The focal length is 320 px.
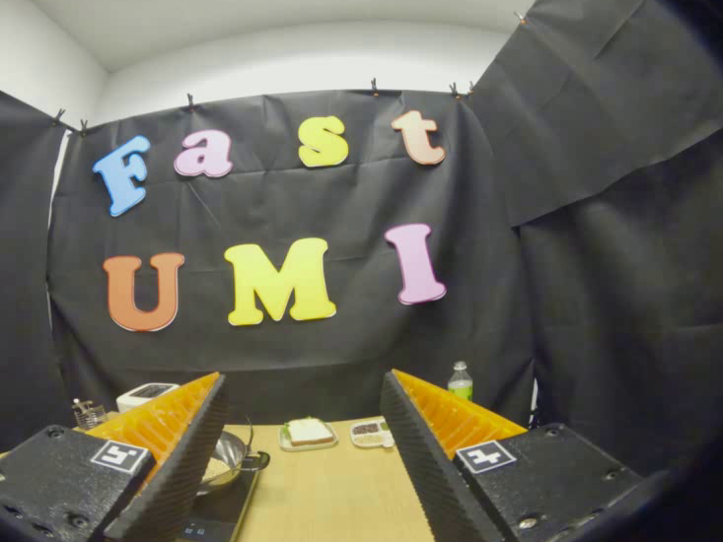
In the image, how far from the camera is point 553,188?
89.5 centimetres

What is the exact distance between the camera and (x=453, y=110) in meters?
1.278

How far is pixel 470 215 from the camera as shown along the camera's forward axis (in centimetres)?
117.6

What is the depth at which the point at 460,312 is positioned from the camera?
1111 millimetres

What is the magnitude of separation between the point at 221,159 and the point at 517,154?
1.183 metres

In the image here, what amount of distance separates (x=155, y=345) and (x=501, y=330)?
1240mm

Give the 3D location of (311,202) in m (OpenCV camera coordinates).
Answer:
(-0.182, -0.289, 1.147)

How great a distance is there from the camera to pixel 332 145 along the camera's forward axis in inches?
47.55

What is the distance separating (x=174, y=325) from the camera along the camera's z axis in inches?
37.61

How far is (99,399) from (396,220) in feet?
4.401

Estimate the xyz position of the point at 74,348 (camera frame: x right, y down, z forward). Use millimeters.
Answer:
(-997, 345, 755)

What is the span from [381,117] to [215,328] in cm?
120.2

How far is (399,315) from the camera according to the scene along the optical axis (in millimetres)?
1081

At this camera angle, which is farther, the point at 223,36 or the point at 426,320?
the point at 223,36

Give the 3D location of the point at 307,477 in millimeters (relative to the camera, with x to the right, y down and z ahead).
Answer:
(-88, 509, 543)

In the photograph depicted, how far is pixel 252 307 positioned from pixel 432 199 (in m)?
0.806

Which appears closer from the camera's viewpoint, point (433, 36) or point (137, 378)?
point (137, 378)

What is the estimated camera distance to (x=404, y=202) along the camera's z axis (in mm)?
1185

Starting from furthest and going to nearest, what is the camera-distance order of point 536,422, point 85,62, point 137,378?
point 85,62, point 536,422, point 137,378

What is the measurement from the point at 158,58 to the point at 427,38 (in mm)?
2343

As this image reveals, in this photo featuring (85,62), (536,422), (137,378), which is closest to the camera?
(137,378)

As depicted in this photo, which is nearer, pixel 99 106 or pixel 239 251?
pixel 239 251

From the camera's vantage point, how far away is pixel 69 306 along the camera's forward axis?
78.2 cm
